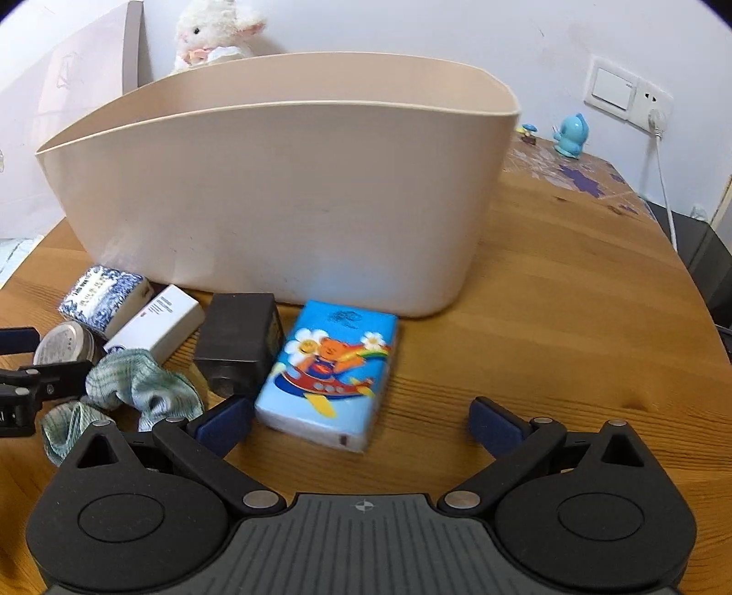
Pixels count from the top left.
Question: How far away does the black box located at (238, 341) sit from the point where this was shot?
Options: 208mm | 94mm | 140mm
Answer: 140mm

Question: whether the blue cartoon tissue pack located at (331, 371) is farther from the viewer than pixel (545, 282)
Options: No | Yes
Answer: No

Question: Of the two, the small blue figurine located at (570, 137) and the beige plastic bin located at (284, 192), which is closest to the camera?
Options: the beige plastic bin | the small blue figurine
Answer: the beige plastic bin

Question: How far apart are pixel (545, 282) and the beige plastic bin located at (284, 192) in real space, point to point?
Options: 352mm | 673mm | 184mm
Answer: 184mm

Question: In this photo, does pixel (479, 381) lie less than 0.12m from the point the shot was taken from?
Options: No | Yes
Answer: No

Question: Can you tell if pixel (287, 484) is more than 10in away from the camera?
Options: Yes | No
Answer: No

